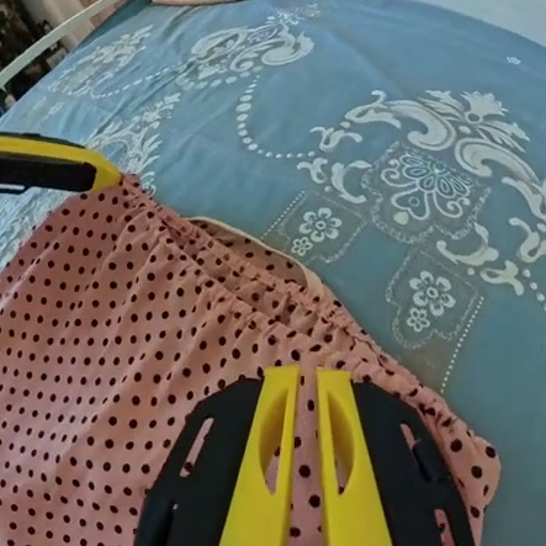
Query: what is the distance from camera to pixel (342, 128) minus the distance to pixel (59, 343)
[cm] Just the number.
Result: 10.1
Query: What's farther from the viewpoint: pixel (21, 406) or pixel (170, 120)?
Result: pixel (170, 120)
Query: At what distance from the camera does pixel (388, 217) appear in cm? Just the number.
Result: 31.8
